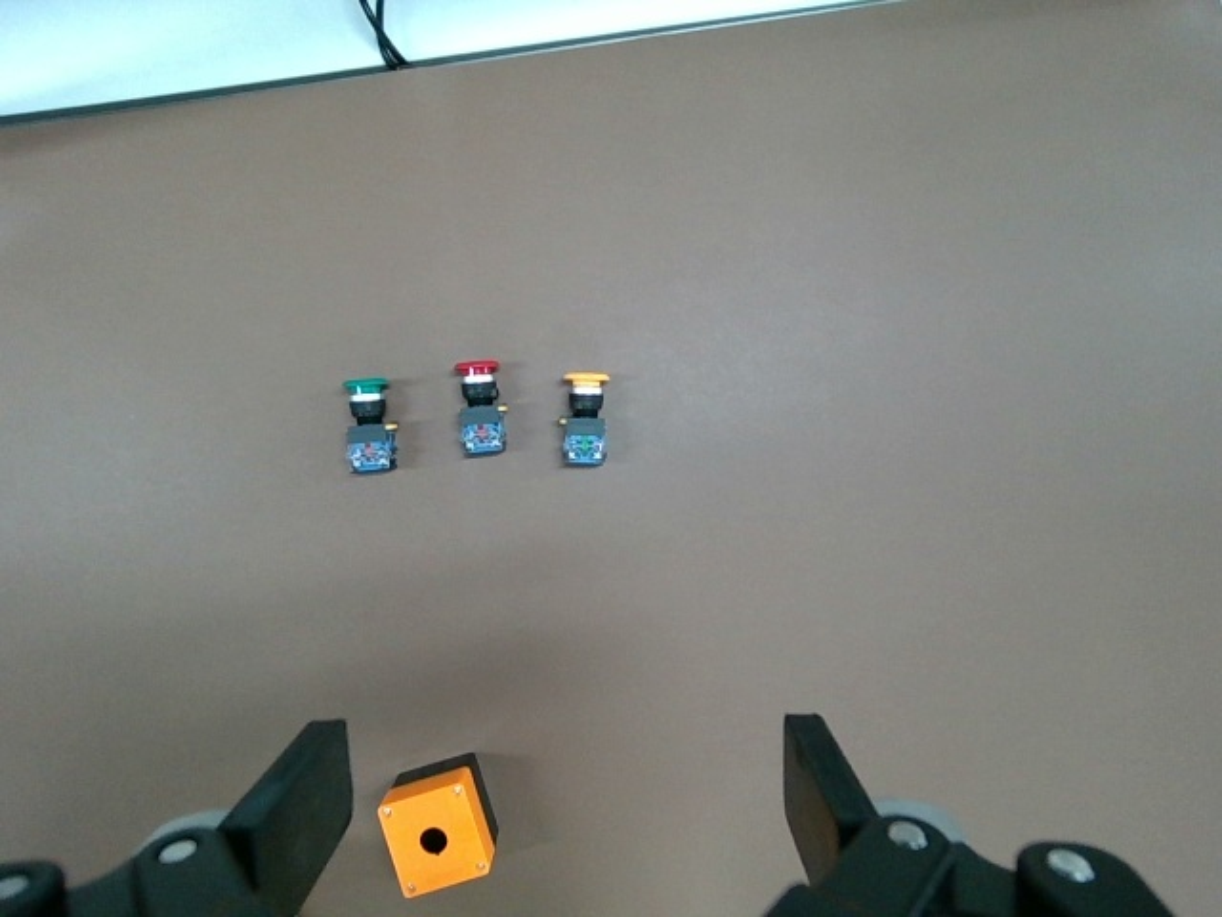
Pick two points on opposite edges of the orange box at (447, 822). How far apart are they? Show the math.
Real span ≈ 8.3 cm
Edges: (387, 841), (489, 810)
Apparent span = √((489 − 387)² + (841 − 810)²) = 107 px
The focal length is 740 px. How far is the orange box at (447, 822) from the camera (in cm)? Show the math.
Distance from the camera = focal length × real span / apparent span = 740 × 8.3 / 107 = 57.4 cm
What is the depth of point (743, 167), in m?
0.646
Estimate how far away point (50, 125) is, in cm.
62.9
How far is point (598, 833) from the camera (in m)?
0.656
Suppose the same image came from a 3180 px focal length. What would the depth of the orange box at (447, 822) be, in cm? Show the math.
Distance from the camera = focal length × real span / apparent span = 3180 × 8.3 / 107 = 246.7 cm
